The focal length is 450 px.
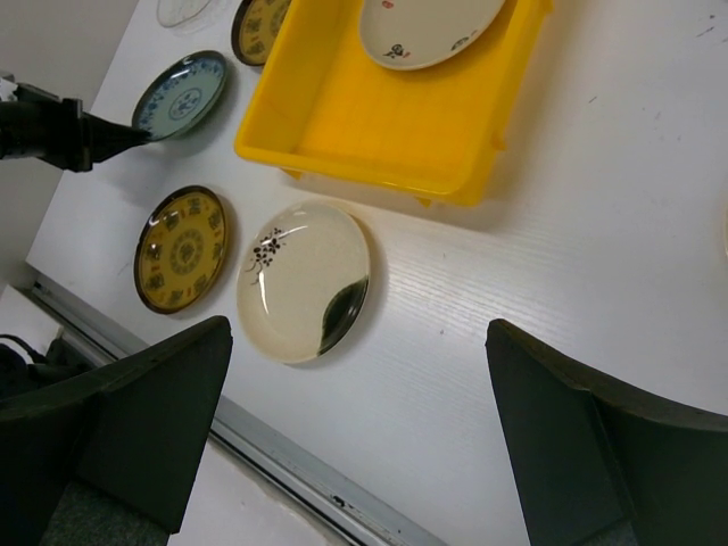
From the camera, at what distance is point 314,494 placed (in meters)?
0.370

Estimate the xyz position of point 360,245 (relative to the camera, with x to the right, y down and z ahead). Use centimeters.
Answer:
(-1.3, -2.2, 39.8)

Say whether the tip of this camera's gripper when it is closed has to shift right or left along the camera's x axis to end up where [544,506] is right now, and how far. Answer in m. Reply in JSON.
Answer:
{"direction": "right", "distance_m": 0.044}

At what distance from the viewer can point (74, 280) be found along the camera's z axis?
62.0 cm

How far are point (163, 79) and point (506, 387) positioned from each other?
0.658 m

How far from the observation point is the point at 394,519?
333 mm

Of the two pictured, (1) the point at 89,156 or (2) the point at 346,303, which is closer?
(2) the point at 346,303

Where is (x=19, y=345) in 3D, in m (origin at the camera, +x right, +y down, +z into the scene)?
(-0.479, 0.102, 0.596)

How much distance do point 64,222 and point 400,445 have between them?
62.8 cm

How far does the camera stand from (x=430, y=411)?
33.7 centimetres

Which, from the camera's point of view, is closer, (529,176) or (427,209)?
(529,176)

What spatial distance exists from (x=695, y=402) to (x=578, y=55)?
0.264 meters

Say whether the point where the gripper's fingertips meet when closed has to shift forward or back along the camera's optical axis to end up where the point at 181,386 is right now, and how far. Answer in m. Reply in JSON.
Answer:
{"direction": "back", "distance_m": 0.038}

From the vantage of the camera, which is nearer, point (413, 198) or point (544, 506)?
point (544, 506)

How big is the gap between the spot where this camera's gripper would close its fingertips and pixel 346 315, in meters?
0.235

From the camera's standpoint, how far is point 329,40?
470 mm

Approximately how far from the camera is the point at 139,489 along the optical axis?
92 millimetres

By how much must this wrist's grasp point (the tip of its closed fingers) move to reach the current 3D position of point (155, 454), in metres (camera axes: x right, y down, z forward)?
(-0.043, 0.022, -0.050)

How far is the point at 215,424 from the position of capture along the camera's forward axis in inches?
17.36

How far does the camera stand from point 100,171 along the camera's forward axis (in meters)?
0.656

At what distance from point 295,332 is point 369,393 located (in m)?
0.095

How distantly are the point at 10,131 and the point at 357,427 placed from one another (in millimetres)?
437

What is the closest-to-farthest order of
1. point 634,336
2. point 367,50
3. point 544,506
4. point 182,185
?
point 544,506 → point 634,336 → point 367,50 → point 182,185

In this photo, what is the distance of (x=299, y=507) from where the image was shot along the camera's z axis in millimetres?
368

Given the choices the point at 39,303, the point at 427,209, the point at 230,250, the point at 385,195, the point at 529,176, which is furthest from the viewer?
the point at 39,303

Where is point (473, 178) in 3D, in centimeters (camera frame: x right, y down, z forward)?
(7.0, -6.4, 31.3)

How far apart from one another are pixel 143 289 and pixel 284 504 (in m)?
0.300
